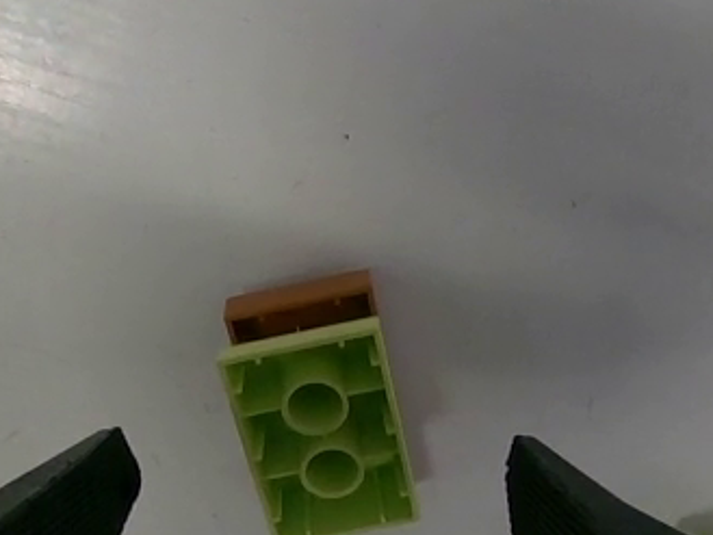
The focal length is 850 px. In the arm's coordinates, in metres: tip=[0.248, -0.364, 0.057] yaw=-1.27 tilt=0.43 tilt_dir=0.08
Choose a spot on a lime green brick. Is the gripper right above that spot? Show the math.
Lime green brick: at (315, 406)
Where the gripper would land: (309, 386)
Gap right in the image ≈ 0.001 m
Gap up in the image ≈ -0.007 m
Image right, in the arm's axes = (cos(yaw), sin(yaw)) = (cos(-1.27), sin(-1.27)) = (0.296, -0.955)
Image up, in the arm's axes = (-sin(yaw), cos(yaw)) = (0.955, 0.296)
Move = gap right × image right + gap up × image up = 0.001 × (0.296, -0.955) + (-0.007) × (0.955, 0.296) = (-0.006, -0.003) m
New position = tip + move = (0.248, -0.364) + (-0.006, -0.003) = (0.242, -0.367) m
Length of the move = √((-0.006)² + (-0.003)²) = 0.007 m
Lined up (within 0.02 m)? 0.007 < 0.02, so yes
